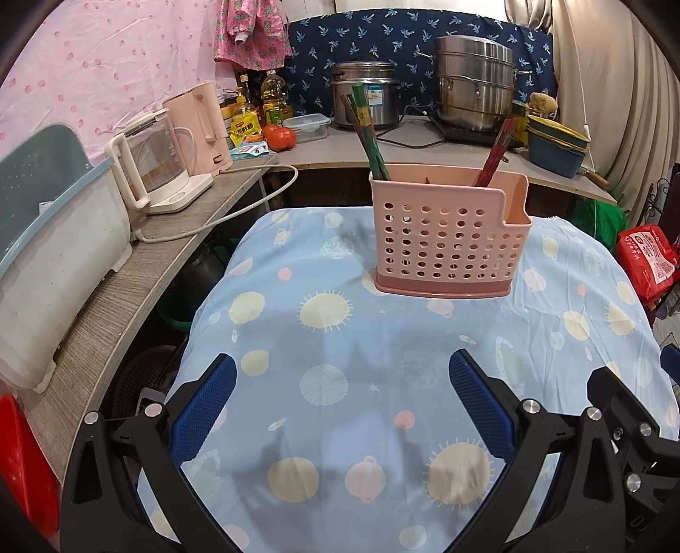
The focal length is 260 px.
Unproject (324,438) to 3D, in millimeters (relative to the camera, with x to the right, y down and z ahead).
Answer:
(-15, 149, 206)

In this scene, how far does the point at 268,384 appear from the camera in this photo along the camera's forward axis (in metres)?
0.25

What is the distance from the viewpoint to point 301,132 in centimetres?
73.4

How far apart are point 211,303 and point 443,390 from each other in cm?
31.8

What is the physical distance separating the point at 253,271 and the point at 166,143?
0.36m

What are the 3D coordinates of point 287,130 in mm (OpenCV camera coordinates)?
(-160, -442, 699)

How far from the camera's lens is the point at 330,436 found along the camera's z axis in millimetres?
207

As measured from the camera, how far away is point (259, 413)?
22.6 centimetres

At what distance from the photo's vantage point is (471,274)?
28.3 centimetres

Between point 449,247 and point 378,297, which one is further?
point 378,297

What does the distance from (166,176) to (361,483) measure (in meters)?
0.61

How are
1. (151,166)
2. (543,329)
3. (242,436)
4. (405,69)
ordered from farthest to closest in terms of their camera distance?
1. (405,69)
2. (151,166)
3. (543,329)
4. (242,436)

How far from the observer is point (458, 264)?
0.28 m

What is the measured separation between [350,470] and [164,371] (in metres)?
0.51

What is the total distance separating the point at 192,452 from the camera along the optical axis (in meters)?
0.06

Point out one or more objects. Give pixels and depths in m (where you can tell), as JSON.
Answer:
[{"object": "rice cooker", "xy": [372, 96], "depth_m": 0.709}, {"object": "glass kettle", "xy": [155, 166]}, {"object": "white tub", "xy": [51, 264]}, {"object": "blue-clothed table", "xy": [361, 383], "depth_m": 0.244}, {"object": "pink perforated utensil holder", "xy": [449, 232], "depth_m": 0.252}, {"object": "wooden counter", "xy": [127, 272], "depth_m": 0.324}]

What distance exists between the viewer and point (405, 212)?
0.25 metres

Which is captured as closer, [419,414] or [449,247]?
[419,414]
